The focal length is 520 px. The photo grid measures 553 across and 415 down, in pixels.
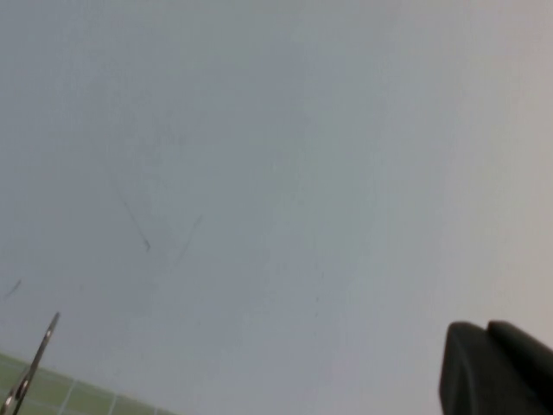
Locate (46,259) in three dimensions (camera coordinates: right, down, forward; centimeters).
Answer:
(-24.8, 4.4, 57.4)

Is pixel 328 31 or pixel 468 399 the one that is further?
pixel 328 31

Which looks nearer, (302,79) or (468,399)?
(468,399)

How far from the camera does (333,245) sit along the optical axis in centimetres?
59.0

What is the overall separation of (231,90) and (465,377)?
1.555 ft

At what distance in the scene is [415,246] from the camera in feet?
1.955

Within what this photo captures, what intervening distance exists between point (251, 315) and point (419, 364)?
21.3 cm

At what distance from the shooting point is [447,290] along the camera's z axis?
612 mm

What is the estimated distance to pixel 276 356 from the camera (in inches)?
24.40

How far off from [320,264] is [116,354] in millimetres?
256

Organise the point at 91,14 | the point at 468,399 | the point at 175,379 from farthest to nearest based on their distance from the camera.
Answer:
the point at 175,379 > the point at 91,14 > the point at 468,399

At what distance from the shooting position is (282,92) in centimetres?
54.1

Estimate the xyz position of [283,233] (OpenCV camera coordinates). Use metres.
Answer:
(0.010, 0.017, 0.583)

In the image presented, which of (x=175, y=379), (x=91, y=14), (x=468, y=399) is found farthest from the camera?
(x=175, y=379)

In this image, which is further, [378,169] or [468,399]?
[378,169]

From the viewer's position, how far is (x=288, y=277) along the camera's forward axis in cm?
59.7

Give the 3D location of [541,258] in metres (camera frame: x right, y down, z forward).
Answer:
(0.306, 0.045, 0.607)

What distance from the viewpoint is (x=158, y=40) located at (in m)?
0.523

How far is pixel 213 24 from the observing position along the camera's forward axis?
522mm

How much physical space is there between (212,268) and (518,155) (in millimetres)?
357

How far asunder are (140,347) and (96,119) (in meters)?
0.259

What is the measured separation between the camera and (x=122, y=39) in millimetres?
521

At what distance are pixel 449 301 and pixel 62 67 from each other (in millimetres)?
491
